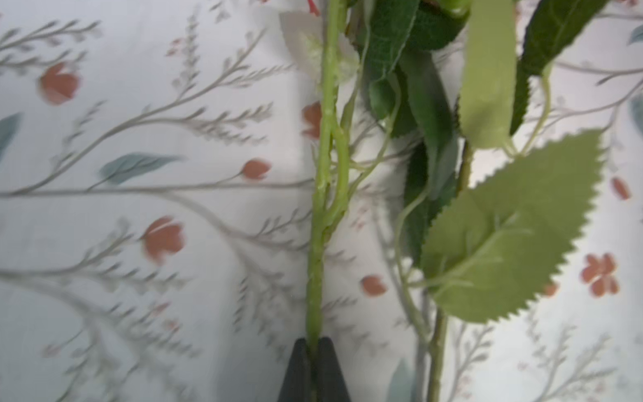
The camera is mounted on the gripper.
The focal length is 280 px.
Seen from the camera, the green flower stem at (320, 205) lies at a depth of 10.5 cm.
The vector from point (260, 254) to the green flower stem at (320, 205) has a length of 2.8 cm.
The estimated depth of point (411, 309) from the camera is 10.6 cm.
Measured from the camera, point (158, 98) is 10.9 cm away.
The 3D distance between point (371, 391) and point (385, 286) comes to 3.4 cm.
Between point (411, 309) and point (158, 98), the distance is 12.6 cm.
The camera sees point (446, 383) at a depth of 10.3 cm.
